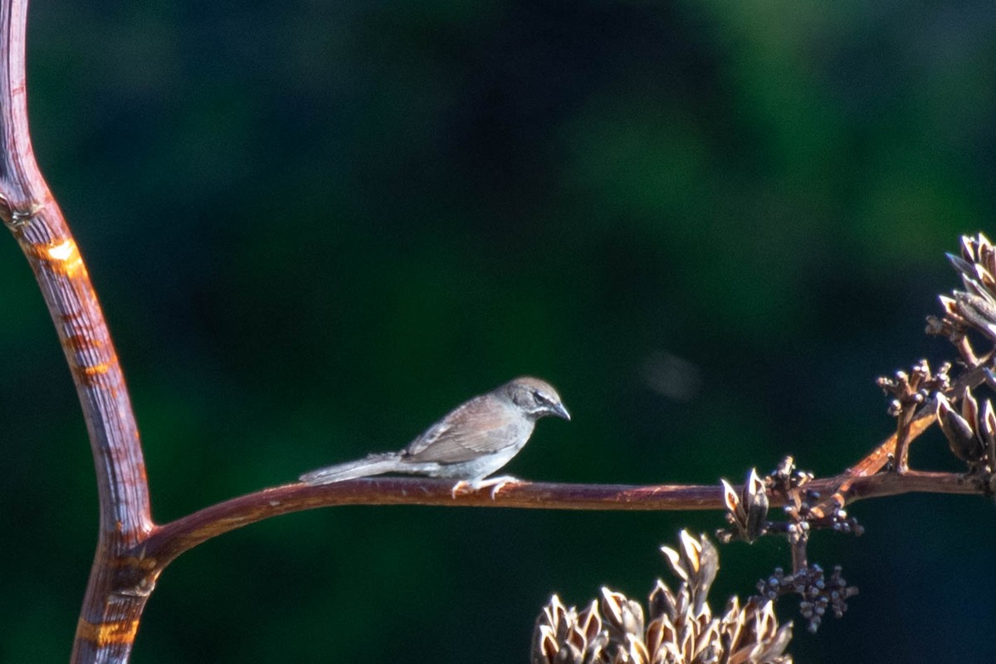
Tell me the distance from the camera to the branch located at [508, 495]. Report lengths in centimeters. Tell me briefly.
Roughly 94.1 centimeters from the viewpoint.
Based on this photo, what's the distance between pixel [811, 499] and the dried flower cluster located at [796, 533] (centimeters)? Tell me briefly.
Roughly 2.9 centimeters in a straight line.
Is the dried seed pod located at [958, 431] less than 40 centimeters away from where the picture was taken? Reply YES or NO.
NO
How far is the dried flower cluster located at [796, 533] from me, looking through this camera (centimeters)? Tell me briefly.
About 84.8 centimeters from the camera.
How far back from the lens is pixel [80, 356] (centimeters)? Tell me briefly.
98.5 centimeters.
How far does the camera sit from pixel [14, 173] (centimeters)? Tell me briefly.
97.5 centimeters or so.
